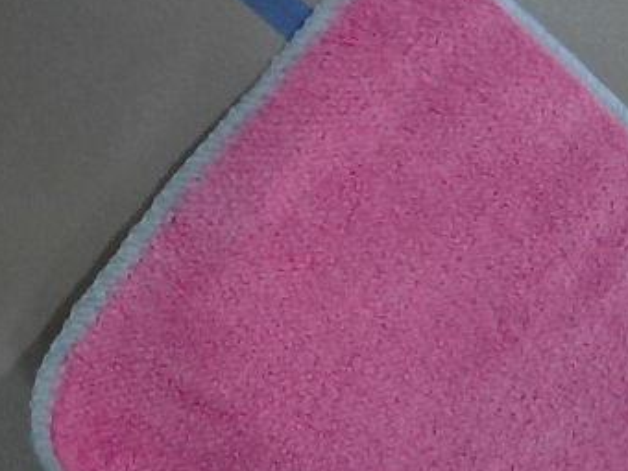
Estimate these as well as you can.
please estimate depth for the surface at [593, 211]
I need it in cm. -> Roughly 25 cm.
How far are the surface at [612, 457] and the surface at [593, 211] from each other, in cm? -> Just about 7 cm.
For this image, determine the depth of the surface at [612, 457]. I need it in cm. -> The depth is 27 cm.
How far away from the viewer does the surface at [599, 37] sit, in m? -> The surface at [599, 37] sits about 0.25 m away.
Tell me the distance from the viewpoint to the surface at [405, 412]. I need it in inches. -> Approximately 9 in.
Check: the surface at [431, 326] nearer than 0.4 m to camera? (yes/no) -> yes
